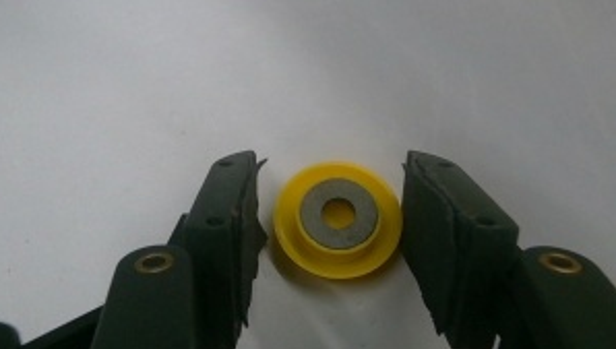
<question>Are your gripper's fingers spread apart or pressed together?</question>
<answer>They are spread apart.</answer>
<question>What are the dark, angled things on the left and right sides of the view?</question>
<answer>Your gripper's fingers</answer>
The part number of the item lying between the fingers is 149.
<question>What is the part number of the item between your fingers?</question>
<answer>149</answer>
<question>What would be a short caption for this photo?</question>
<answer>Round object between gripper fingers</answer>
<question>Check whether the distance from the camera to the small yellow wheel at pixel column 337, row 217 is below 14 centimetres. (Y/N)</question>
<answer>Y</answer>
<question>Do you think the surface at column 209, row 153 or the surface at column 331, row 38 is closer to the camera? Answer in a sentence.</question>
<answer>Of the surface at column 331, row 38 and the surface at column 209, row 153, the one nearer the lens is the surface at column 209, row 153.</answer>
